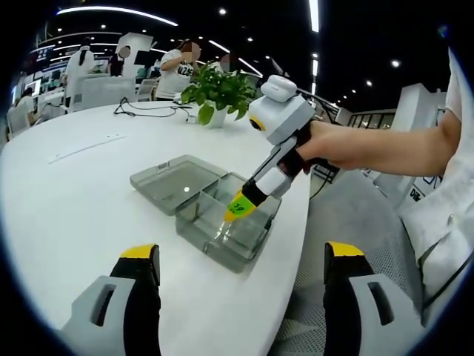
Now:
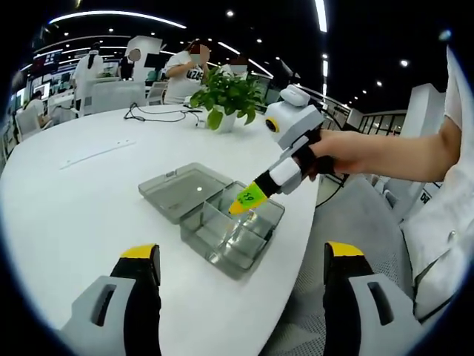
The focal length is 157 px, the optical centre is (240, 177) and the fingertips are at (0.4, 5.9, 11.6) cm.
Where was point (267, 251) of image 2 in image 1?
[266, 243]
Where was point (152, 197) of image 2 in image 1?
[144, 189]
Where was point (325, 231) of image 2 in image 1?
[321, 224]
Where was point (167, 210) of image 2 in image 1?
[161, 201]
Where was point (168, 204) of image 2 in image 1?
[162, 195]
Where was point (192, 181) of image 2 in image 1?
[186, 172]
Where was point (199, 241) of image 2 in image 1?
[197, 232]
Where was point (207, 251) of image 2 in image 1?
[205, 243]
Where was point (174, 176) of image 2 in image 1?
[167, 167]
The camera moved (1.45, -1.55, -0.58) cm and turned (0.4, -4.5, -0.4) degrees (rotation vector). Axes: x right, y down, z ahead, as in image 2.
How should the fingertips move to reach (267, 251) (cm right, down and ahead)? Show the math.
Same point in image 1: (266, 243)
Lens distortion: too large to triangulate
Depth ≈ 24.8 cm
Right of the camera ≈ 4.8 cm
Down from the camera ≈ 12.9 cm
From the fingertips = (right, down, depth) − fingertips = (4.8, 12.9, 24.8) − (0.4, 5.9, 11.6) = (4.4, 7.0, 13.2) cm
Is that point where the fingertips would close? no
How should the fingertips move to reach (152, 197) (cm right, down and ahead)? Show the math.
Same point in image 1: (144, 189)
Lens distortion: too large to triangulate
Depth ≈ 23.8 cm
Right of the camera ≈ -15.2 cm
Down from the camera ≈ 3.5 cm
From the fingertips = (right, down, depth) − fingertips = (-15.2, 3.5, 23.8) − (0.4, 5.9, 11.6) = (-15.6, -2.4, 12.2) cm
Is that point where the fingertips would close? no
